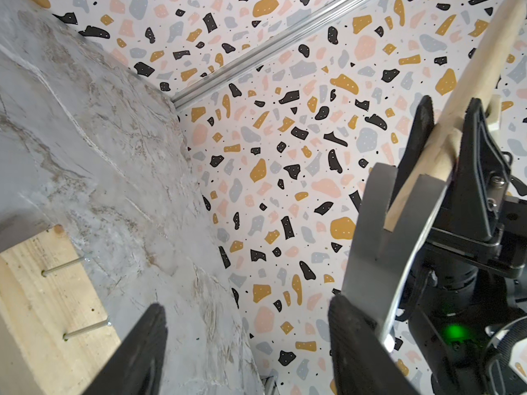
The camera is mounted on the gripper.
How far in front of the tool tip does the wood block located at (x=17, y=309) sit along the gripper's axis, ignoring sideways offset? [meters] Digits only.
0.074
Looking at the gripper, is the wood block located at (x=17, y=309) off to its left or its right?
left
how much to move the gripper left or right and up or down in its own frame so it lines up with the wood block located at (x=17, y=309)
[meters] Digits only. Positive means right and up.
-0.162, -0.097
